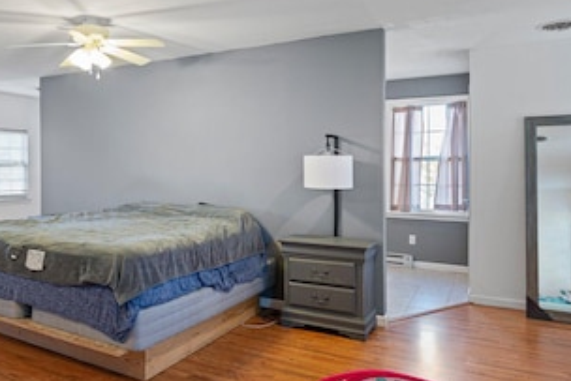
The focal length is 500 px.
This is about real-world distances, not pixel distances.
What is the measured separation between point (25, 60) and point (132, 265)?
341cm

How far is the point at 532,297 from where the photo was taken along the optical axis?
504cm

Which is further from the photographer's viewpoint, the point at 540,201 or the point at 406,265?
the point at 406,265

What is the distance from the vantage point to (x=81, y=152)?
573 cm

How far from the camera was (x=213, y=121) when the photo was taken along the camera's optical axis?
507cm

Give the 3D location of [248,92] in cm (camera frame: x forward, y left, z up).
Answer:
(494, 40, 97)

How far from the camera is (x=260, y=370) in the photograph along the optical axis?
3440 millimetres

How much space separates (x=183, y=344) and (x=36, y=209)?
5787 millimetres

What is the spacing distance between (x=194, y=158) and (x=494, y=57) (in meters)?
3.07

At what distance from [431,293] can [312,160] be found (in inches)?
88.8

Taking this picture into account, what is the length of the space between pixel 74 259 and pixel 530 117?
4278 mm

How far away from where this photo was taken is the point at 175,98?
522 centimetres

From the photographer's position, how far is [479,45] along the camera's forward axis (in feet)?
17.1

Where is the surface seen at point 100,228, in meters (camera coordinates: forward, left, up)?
(3.79, 1.49, -0.30)

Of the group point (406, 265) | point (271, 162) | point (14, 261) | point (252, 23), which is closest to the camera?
point (14, 261)

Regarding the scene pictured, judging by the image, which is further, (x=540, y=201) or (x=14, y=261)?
(x=540, y=201)

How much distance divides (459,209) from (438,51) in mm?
2251

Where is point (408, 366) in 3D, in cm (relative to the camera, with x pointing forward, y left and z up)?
(370, -77, -118)

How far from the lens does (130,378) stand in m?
3.13

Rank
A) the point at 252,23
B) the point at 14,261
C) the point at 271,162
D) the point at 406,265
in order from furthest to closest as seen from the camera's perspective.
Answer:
the point at 406,265 > the point at 271,162 > the point at 252,23 > the point at 14,261

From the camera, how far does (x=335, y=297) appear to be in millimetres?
4227

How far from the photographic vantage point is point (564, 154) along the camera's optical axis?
5080 millimetres

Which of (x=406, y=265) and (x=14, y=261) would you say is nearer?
(x=14, y=261)
